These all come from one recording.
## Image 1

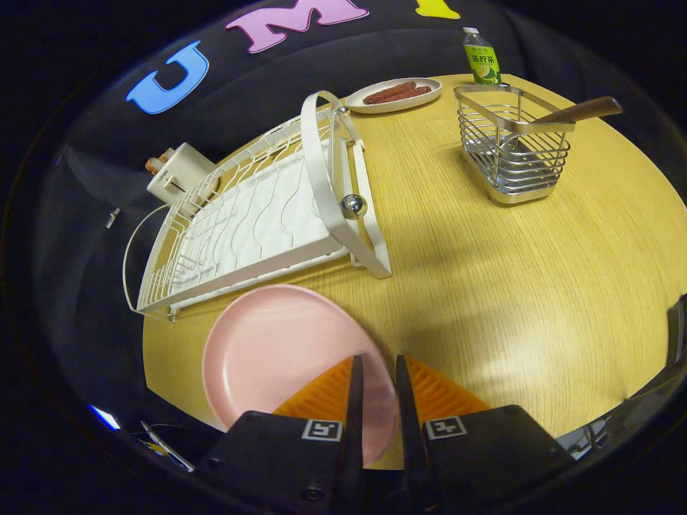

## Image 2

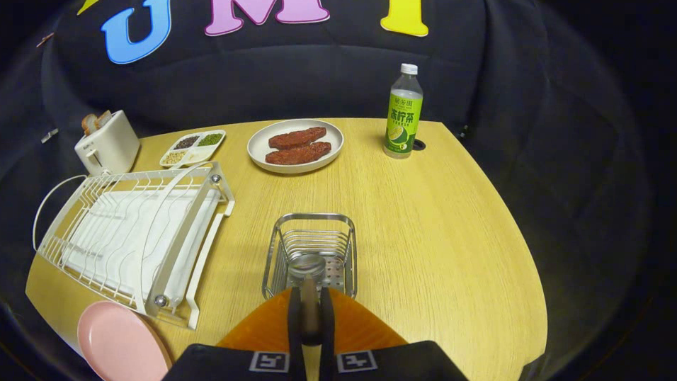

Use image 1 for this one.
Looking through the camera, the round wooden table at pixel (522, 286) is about 133 millimetres away.
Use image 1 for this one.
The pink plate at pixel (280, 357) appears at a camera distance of 189 millimetres.
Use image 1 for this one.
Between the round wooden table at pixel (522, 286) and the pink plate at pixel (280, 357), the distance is 212 millimetres.
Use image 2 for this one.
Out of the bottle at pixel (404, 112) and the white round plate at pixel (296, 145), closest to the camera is the bottle.
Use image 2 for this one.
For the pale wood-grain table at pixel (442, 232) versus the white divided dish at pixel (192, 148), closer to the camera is the pale wood-grain table.
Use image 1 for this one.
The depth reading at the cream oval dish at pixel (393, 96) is 350 millimetres.
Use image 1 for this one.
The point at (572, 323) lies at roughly 99 millimetres from the camera.
